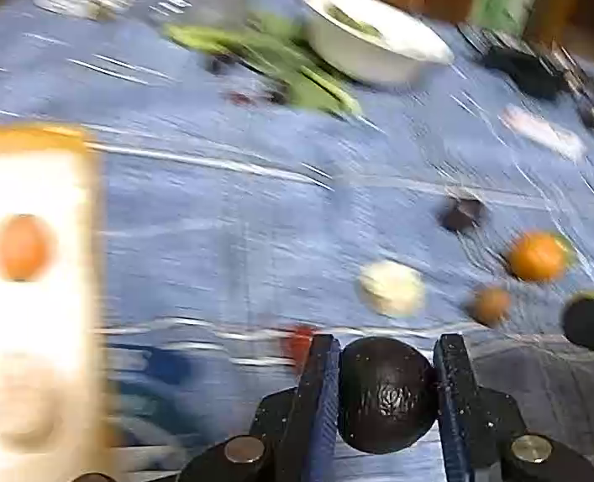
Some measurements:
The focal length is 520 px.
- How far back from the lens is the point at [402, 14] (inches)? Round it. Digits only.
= 20
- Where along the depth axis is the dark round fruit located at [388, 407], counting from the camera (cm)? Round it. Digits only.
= 11
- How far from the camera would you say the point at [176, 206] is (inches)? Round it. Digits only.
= 12
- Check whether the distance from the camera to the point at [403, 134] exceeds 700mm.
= no
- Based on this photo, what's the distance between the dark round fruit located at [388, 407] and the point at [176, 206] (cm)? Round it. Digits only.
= 22
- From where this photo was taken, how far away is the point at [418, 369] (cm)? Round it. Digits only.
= 11
